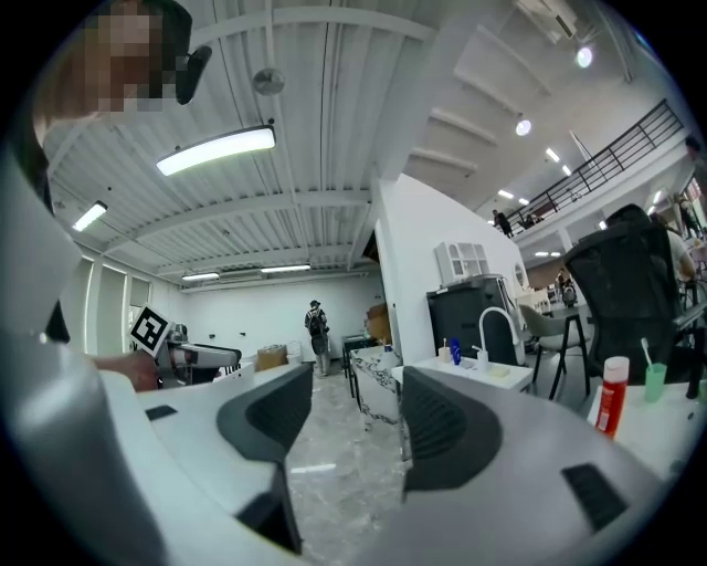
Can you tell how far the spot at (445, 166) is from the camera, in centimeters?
522.5 centimeters

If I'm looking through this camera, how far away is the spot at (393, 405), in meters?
1.467 meters

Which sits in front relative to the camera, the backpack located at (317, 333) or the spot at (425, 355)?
the spot at (425, 355)

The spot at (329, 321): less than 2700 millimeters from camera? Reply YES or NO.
NO

